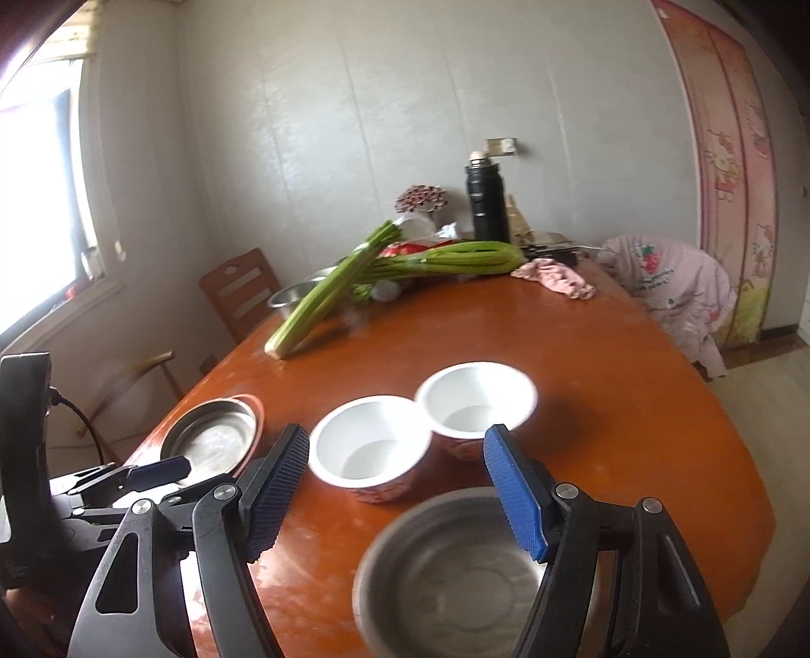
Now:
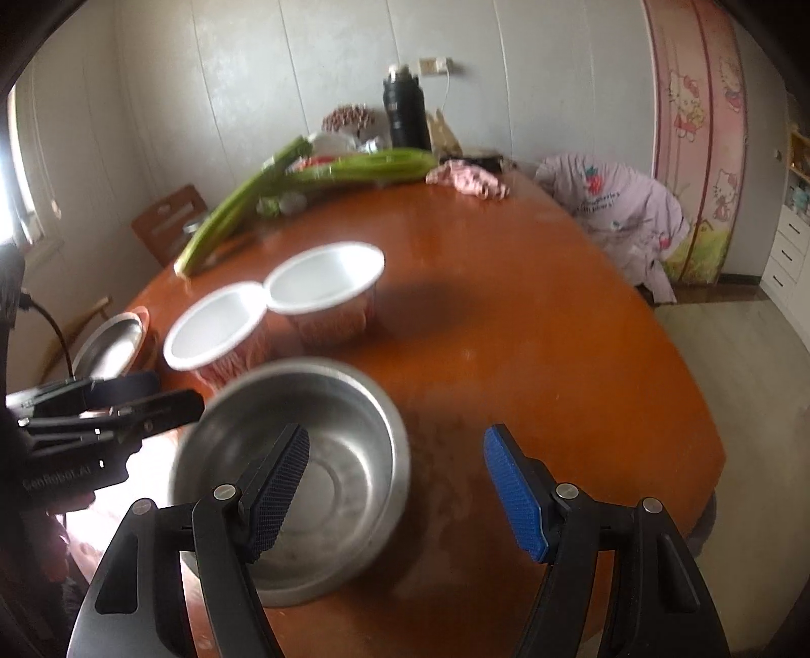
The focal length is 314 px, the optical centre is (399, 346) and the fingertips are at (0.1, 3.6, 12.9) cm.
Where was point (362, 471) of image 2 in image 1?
[533, 576]
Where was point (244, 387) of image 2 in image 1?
[427, 513]
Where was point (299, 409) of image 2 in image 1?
[474, 527]
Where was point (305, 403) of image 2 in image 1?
[480, 521]
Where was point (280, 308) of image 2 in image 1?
[446, 432]
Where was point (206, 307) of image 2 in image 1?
[343, 414]
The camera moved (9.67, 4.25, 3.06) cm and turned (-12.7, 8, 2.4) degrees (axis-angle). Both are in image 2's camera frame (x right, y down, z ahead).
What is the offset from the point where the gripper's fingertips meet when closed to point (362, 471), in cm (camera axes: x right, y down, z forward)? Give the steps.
In image 1: (533, 576)
Lens distortion: too large to triangulate
Depth ≈ 17.5 cm
Right of the camera ≈ -2.2 cm
Down from the camera ≈ 7.4 cm
Offset = (right, down, depth) − fingertips = (-2.2, 7.4, 17.5) − (0.1, 3.6, 12.9) = (-2.3, 3.8, 4.6) cm
Would closing now pinch that exact spot? no
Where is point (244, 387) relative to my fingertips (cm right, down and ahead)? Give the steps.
In image 1: (427, 513)
Lens distortion: too large to triangulate
Depth ≈ 18.6 cm
Right of the camera ≈ -10.2 cm
Down from the camera ≈ 2.7 cm
Offset = (right, down, depth) − fingertips = (-10.2, 2.7, 18.6) − (0.1, 3.6, 12.9) = (-10.3, -0.9, 5.7) cm
Would closing now pinch that exact spot? no
